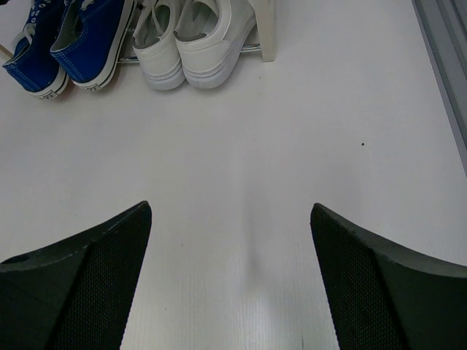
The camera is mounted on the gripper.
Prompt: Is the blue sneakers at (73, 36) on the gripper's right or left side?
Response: left

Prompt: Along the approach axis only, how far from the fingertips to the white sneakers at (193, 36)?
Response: 26.9 cm

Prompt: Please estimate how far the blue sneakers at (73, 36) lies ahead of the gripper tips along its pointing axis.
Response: 33.7 cm

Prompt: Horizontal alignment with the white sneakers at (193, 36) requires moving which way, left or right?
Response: left

